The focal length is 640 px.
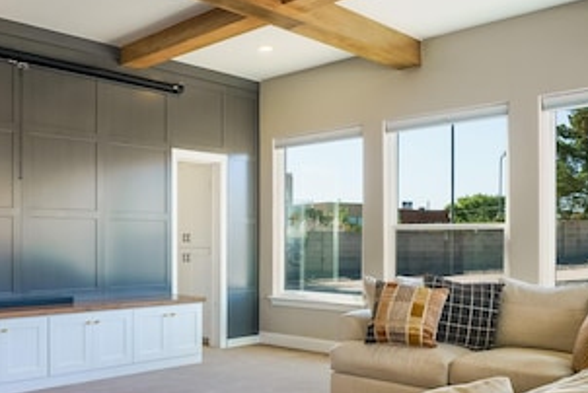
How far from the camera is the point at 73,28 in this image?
17.2ft

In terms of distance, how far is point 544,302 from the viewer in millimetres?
4118

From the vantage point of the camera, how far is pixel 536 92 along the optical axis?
17.3ft

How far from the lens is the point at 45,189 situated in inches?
205

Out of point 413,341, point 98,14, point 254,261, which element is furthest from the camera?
point 254,261

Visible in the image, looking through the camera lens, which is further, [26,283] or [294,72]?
[294,72]

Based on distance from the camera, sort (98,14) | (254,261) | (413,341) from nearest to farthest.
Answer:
(413,341) → (98,14) → (254,261)

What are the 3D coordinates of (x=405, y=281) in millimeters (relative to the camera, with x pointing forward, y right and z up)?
(4525, 754, -598)

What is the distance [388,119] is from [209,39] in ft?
6.16

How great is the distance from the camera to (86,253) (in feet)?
18.0

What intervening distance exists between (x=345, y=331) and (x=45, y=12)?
332cm

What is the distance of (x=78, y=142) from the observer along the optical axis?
5471 mm

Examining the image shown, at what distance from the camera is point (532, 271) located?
5.22 metres

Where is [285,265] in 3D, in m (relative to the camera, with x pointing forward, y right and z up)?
(7.06, -0.12, -0.77)

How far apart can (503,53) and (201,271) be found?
3708mm

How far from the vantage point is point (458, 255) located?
5.73m

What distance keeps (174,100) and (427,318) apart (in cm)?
346

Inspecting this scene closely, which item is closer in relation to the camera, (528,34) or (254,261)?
(528,34)

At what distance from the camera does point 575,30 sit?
509 centimetres

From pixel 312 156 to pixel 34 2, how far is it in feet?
10.6

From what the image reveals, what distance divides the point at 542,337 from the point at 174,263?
3470 mm

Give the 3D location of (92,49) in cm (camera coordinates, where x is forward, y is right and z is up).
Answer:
(561, -181, 130)
